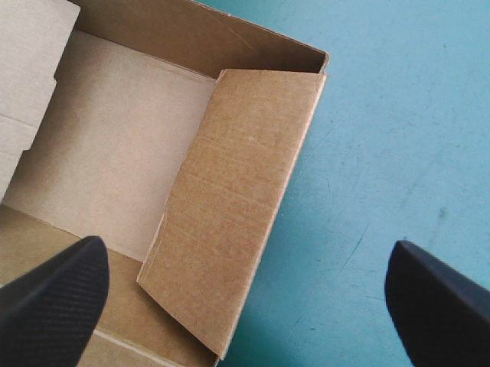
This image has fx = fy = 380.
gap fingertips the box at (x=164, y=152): 23.5 centimetres
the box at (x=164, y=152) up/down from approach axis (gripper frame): down: 3.6 centimetres
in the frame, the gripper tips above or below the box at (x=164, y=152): below
